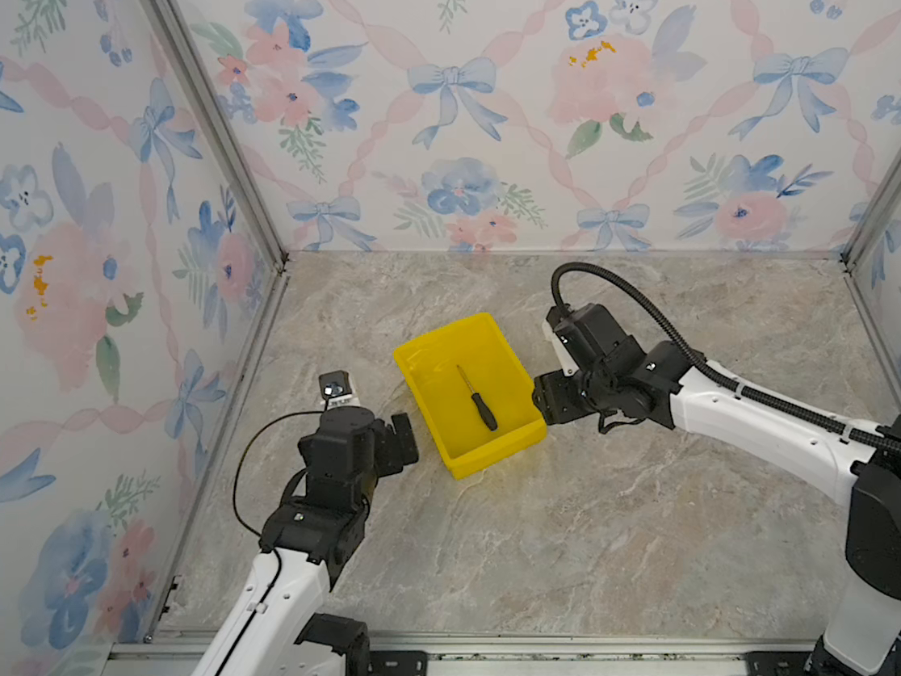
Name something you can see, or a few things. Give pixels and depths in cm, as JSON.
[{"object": "black handle screwdriver", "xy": [488, 416], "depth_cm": 97.7}]
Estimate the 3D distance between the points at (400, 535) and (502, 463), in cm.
18.4
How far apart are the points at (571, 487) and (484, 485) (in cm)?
13.2
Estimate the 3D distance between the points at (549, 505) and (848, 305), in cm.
69.9
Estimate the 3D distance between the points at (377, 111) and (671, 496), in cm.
78.6
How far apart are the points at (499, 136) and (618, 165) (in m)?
0.223
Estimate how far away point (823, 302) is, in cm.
115.1
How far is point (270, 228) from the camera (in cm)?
119.4
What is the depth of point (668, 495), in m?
0.916
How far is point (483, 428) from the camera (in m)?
0.973
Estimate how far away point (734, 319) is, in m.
1.127
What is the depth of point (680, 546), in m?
0.867
